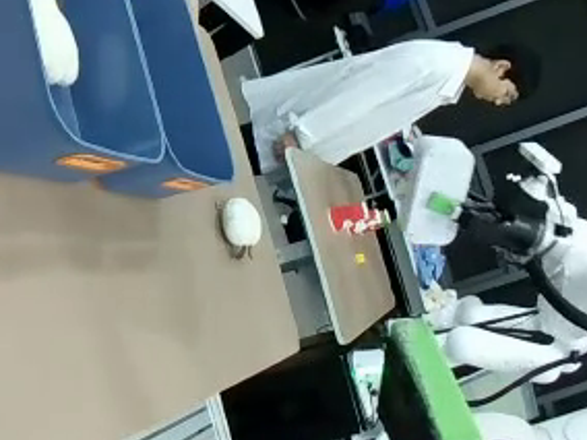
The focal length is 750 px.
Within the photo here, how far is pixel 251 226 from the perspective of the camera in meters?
1.089

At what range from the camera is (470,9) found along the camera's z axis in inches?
160.39

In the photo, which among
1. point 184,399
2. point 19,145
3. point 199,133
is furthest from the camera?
point 199,133

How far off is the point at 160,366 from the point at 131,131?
0.810ft

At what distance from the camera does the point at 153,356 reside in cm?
75.9

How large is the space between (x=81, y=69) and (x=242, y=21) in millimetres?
1025

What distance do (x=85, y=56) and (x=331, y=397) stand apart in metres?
1.584

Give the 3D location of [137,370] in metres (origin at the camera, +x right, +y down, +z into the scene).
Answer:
(-0.149, 0.149, 0.713)

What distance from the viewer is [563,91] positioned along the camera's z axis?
4.039 meters

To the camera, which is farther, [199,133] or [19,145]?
[199,133]

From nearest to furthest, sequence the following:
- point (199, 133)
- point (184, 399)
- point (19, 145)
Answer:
point (19, 145) → point (184, 399) → point (199, 133)

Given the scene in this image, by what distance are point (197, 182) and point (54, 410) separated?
323mm

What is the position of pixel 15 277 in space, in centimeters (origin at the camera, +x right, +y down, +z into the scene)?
(-21.9, 4.9, 56.8)

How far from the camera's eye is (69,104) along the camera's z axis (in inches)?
28.41

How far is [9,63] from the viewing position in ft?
1.707

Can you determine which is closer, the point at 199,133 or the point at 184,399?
the point at 184,399

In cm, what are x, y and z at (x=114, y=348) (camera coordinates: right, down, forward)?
(-16.5, 12.3, 68.7)

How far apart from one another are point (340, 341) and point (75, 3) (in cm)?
147.6

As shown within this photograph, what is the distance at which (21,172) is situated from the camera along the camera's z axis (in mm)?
600

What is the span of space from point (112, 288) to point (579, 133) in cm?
386.0

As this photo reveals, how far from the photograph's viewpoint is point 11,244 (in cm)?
57.5

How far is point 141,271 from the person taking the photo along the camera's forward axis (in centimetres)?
78.7
